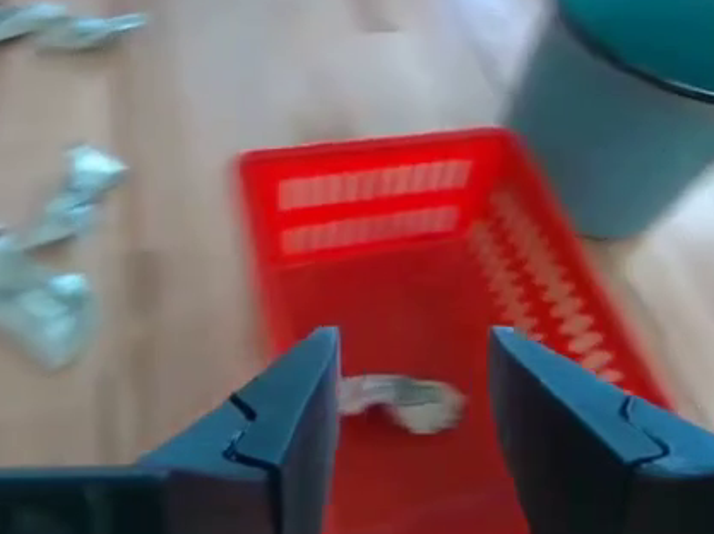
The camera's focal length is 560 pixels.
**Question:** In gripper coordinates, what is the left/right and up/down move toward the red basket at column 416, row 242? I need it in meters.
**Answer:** It's 0.009 m right and 0.024 m down in the gripper's frame.

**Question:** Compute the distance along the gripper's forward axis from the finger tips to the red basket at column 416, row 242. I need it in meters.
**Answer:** About 0.143 m, forward only.

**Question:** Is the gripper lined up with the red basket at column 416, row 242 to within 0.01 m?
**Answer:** No

